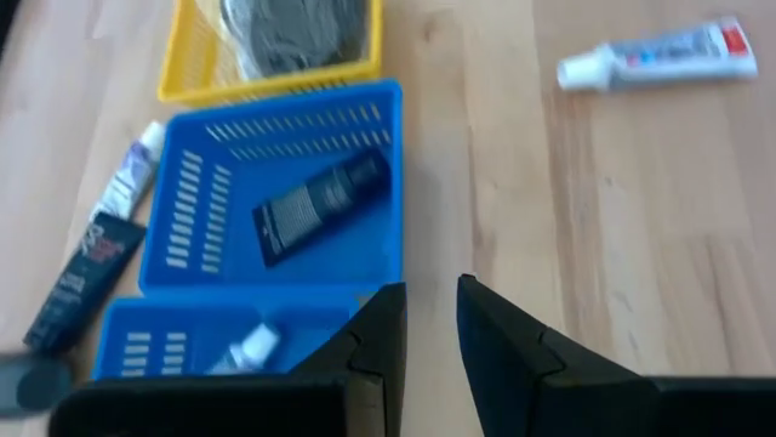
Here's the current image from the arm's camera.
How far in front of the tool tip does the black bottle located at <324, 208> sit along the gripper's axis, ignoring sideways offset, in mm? 133 mm in the pointing direction.
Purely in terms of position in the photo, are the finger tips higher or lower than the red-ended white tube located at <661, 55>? In the photo, the finger tips appear lower than the red-ended white tube located at <661, 55>.
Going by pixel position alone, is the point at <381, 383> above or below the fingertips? The point at <381, 383> appears below the fingertips in the picture.
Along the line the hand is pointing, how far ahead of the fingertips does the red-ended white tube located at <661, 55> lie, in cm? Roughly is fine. I'd say 14 cm.
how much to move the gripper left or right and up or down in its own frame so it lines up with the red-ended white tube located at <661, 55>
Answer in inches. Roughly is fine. In the gripper's own frame, pointing the fingers straight at the red-ended white tube located at <661, 55> calls for a shift of 6 in to the right and 3 in up.
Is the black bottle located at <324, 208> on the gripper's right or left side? It's left for the black bottle located at <324, 208>.
